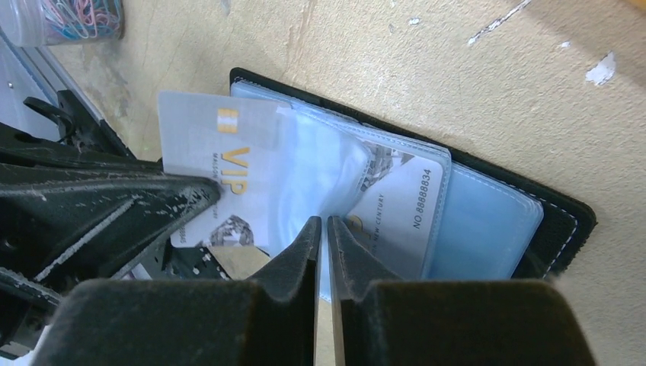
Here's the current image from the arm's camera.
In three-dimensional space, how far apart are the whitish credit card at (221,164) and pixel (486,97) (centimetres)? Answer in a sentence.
Going straight from the whitish credit card at (221,164) to pixel (486,97) covers 11.4 centimetres.
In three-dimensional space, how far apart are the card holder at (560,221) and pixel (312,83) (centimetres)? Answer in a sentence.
Going straight from the card holder at (560,221) to pixel (312,83) covers 10.2 centimetres.
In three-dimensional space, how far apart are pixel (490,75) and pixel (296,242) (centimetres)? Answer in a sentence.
Going straight from pixel (490,75) to pixel (296,242) covers 7.9 centimetres.
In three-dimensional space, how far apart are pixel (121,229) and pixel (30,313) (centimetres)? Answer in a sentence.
Going straight from pixel (121,229) to pixel (30,313) covers 4.7 centimetres.
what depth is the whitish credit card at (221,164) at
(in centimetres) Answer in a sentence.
The distance between the lens and the whitish credit card at (221,164) is 15.5 centimetres.
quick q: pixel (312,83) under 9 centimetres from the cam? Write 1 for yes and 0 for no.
0
